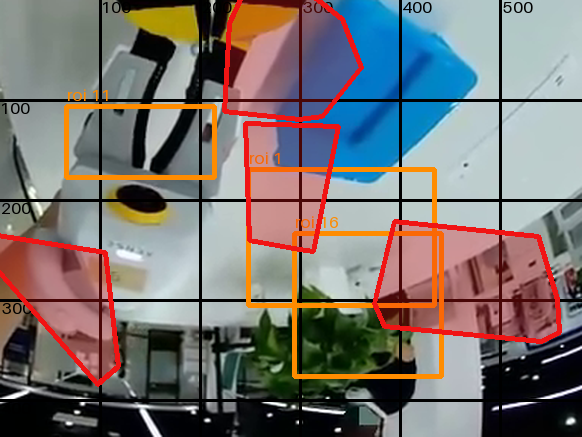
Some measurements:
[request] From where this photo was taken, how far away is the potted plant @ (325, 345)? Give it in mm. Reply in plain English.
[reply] The potted plant @ (325, 345) sits about 643 mm away.
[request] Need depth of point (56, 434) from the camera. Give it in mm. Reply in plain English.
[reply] Close to 3222 mm.
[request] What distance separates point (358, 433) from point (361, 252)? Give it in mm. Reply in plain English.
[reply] Best guess: 1204 mm.
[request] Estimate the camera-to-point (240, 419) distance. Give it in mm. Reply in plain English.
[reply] Approximately 1698 mm.
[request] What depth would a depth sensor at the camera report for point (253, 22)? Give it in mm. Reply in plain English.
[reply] Estimated at 89 mm.
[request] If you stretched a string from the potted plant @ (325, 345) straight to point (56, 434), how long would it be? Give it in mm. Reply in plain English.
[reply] Roughly 5477 mm in a straight line.
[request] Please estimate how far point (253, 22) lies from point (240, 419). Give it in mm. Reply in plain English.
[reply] 2090 mm or so.
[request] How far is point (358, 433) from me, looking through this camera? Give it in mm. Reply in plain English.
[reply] Roughly 1353 mm from the viewpoint.
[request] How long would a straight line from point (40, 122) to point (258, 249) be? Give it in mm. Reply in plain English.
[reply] Looks like 469 mm.
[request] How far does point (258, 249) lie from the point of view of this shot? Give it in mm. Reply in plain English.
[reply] About 644 mm.
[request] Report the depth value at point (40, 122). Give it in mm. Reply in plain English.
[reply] Somewhere near 249 mm.
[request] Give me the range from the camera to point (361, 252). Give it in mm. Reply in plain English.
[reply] About 735 mm.
